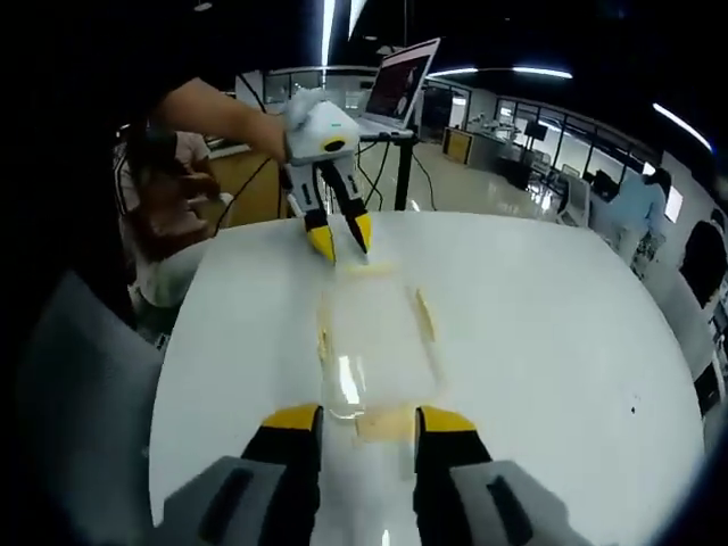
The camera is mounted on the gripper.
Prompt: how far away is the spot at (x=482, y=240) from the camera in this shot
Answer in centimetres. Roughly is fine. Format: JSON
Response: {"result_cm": 40}

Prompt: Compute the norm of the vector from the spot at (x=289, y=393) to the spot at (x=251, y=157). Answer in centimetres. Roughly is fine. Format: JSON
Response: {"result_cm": 163}

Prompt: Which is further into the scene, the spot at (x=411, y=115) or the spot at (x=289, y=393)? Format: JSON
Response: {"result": "spot at (x=411, y=115)"}

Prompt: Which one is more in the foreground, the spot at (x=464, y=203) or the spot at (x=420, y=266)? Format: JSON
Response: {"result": "spot at (x=420, y=266)"}

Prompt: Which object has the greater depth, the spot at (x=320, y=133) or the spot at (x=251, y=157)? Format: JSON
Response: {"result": "spot at (x=251, y=157)"}

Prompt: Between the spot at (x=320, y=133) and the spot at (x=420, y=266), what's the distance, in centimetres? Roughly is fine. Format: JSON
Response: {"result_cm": 22}

